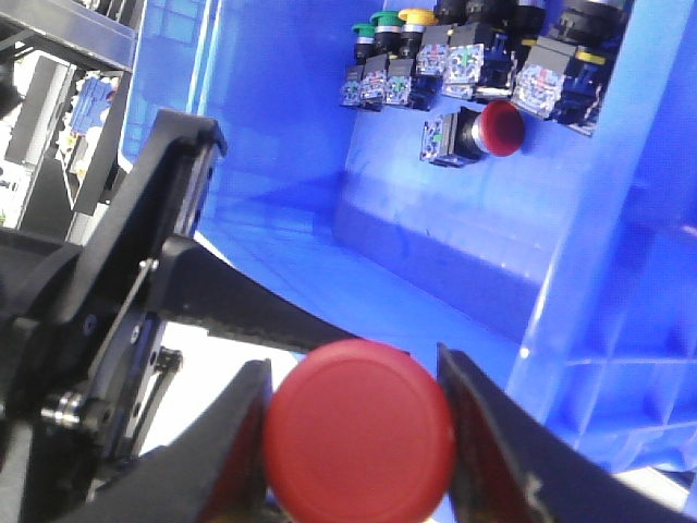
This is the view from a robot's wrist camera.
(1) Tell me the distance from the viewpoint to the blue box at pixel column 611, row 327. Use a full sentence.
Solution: From where the picture was taken, the blue box at pixel column 611, row 327 is about 6.0 inches away.
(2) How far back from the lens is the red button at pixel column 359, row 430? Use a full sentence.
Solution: From where the picture was taken, the red button at pixel column 359, row 430 is about 3.8 inches away.
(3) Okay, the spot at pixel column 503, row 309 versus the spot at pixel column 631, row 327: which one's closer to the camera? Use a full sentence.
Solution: Out of the spot at pixel column 503, row 309 and the spot at pixel column 631, row 327, closest to the camera is the spot at pixel column 631, row 327.
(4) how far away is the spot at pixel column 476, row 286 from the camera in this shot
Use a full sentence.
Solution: From where the picture was taken, the spot at pixel column 476, row 286 is about 14.9 inches away.
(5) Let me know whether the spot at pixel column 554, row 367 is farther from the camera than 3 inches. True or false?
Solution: true
